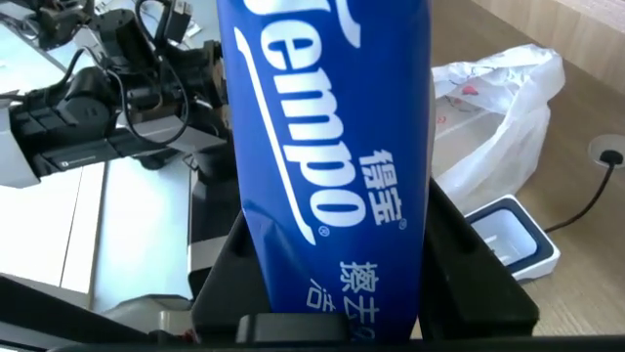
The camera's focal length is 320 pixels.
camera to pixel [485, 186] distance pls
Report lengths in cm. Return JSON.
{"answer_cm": 42.8}

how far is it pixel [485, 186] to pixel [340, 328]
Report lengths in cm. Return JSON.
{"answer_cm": 43.2}

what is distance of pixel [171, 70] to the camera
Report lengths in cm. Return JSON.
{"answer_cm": 41.3}

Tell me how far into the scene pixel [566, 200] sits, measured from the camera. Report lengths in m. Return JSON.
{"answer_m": 0.436}

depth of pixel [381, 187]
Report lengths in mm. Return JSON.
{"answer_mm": 60}

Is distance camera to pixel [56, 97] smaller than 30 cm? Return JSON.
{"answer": false}

